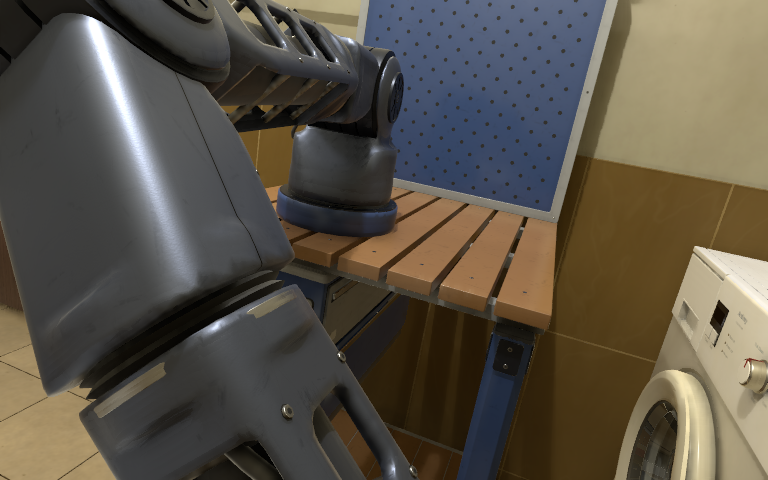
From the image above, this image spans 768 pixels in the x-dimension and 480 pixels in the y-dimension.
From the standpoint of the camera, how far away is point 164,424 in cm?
15.9

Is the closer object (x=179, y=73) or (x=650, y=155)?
(x=179, y=73)

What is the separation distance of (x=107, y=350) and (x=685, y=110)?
1.239 metres

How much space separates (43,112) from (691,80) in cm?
122.9

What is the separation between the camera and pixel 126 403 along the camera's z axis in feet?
0.518

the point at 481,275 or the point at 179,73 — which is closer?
the point at 179,73

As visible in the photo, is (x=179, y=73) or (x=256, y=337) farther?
(x=179, y=73)

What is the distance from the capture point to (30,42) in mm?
195

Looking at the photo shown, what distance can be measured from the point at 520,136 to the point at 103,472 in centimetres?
135.3

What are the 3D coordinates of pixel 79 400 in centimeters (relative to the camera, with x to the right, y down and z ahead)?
(-95.0, 50.1, 151.5)

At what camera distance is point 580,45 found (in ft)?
3.351

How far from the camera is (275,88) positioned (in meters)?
0.407

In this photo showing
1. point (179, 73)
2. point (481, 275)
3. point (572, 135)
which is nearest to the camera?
point (179, 73)

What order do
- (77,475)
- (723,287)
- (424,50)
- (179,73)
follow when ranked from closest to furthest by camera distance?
(179,73) → (723,287) → (424,50) → (77,475)

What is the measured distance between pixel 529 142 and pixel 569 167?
4.08 inches

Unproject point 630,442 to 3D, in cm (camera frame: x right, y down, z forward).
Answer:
(55.1, 45.3, 108.5)

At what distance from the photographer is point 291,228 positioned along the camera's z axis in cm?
72.7

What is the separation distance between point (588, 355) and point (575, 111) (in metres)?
0.626

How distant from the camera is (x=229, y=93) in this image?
1.154ft

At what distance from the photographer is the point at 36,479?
1.218 meters

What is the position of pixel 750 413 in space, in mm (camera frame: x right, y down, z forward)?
(504, 238, 667)

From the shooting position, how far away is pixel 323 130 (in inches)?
29.52

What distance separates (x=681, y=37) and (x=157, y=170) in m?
1.217
